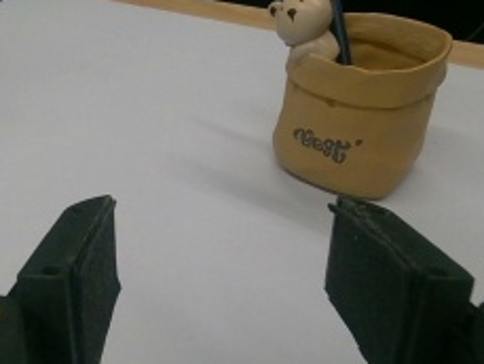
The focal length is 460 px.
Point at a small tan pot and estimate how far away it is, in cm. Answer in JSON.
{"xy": [347, 140], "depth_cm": 23.4}
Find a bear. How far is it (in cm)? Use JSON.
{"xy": [305, 13], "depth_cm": 21.6}
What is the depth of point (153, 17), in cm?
50.4
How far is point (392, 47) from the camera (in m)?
0.26
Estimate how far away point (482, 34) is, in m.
1.64
